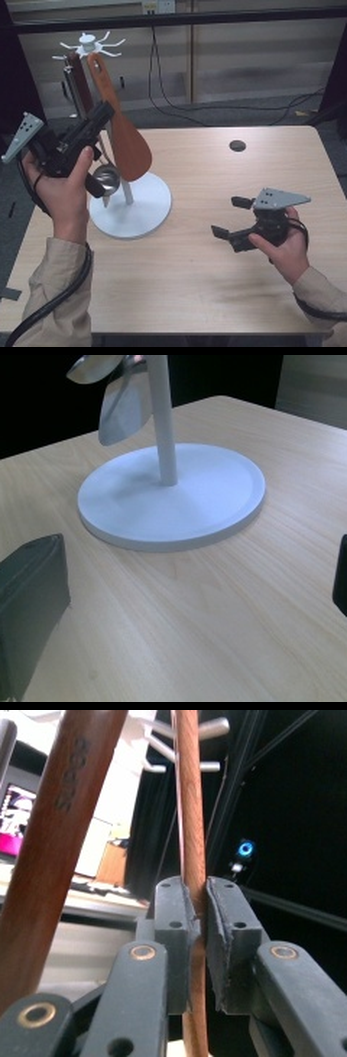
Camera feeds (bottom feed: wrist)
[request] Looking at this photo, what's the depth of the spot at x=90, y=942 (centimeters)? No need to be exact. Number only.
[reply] 170
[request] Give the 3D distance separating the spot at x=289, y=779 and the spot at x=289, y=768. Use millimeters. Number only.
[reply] 54
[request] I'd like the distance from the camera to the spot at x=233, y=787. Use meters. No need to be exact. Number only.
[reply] 1.45
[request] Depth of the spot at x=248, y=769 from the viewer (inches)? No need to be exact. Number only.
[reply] 58
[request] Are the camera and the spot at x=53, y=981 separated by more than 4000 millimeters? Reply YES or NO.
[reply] NO
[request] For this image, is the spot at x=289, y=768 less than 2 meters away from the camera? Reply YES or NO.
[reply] YES
